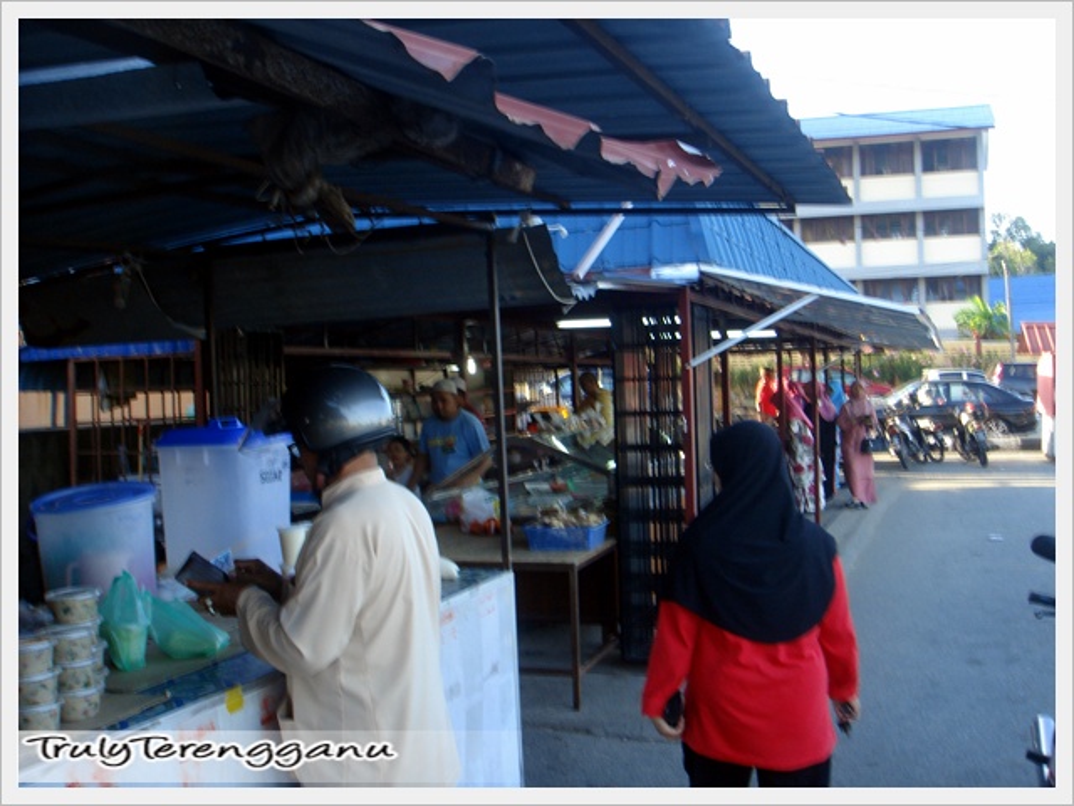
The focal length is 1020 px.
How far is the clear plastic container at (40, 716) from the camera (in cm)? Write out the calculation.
Edges: (18, 717), (61, 716)
Actual size ≈ 9.8 cm
Size in pixels = √((61 − 18)² + (717 − 716)²) = 43 px
Depth = focal length × actual size ÷ size in pixels = 1020 × 9.8 ÷ 43 = 232.5 cm
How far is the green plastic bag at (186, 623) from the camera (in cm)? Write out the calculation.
Edges: (144, 593), (223, 652)
Actual size ≈ 28.3 cm
Size in pixels = √((223 − 144)² + (652 − 593)²) = 99 px
Depth = focal length × actual size ÷ size in pixels = 1020 × 28.3 ÷ 99 = 291.6 cm
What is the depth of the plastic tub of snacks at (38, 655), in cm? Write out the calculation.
Edges: (33, 636), (33, 676)
Actual size ≈ 9.2 cm
Size in pixels = 676 − 636 = 40 px
Depth = focal length × actual size ÷ size in pixels = 1020 × 9.2 ÷ 40 = 234.6 cm
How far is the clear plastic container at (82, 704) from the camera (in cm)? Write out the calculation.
Edges: (60, 704), (101, 704)
Actual size ≈ 9.8 cm
Size in pixels = 101 − 60 = 41 px
Depth = focal length × actual size ÷ size in pixels = 1020 × 9.8 ÷ 41 = 243.8 cm
